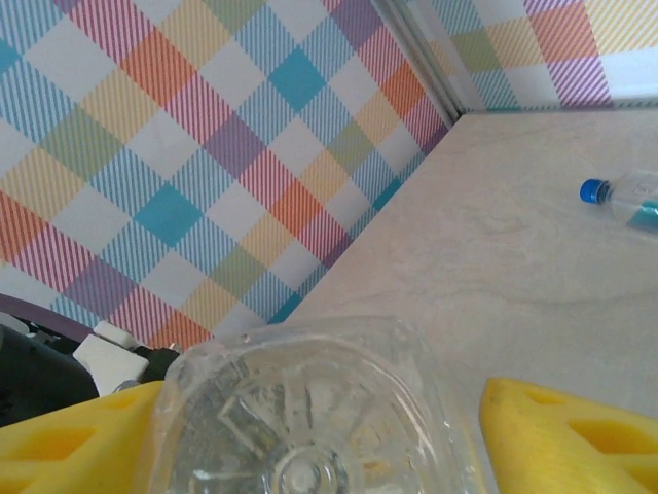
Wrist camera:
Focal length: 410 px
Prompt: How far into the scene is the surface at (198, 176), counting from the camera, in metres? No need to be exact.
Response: 0.73 m

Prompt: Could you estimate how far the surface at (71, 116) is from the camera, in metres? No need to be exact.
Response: 0.62 m

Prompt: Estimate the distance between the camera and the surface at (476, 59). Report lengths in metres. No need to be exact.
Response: 0.77 m

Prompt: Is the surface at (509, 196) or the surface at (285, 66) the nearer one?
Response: the surface at (509, 196)

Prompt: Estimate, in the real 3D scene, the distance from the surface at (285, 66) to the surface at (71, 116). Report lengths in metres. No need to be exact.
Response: 0.37 m

